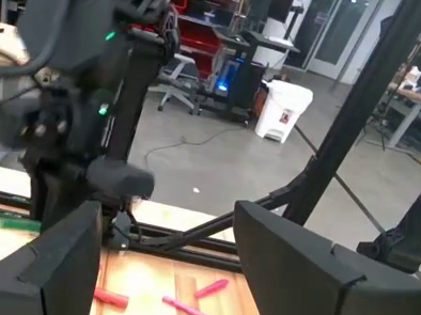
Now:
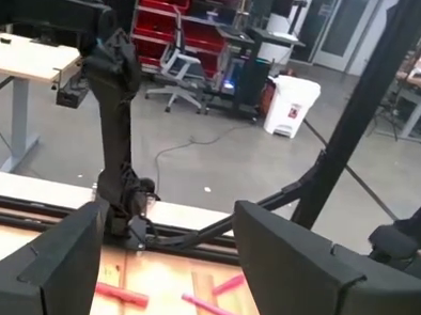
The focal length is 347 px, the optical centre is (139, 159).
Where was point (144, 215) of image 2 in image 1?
[129, 213]
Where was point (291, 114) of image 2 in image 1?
[282, 119]
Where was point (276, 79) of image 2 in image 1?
[269, 83]
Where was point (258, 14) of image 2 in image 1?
[254, 18]
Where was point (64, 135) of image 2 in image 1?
hidden
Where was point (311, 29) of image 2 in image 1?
[306, 36]
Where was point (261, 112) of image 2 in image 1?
[253, 116]
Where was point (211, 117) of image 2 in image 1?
[203, 118]
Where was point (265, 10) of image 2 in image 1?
[262, 14]
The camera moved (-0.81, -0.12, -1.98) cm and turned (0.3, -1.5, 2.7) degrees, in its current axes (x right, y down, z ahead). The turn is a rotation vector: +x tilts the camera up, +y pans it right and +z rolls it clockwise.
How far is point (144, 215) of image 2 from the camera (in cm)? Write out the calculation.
Same point in image 1: (129, 213)
Lens distortion: small
With the camera's turn undone = (129, 213) rotated by (-0.3, 1.5, -2.7) degrees = (141, 215)
Disparity in x = 141 − 144 = -3 px, too small to triangulate
Depth by eye ≈ 79.2 cm
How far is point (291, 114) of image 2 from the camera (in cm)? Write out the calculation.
Same point in image 1: (282, 119)
Lens distortion: small
With the camera's turn undone = (282, 119) rotated by (-0.3, 1.5, -2.7) degrees = (291, 113)
Disparity in y = 113 − 114 = -1 px, too small to triangulate
Depth by eye ≈ 376.7 cm
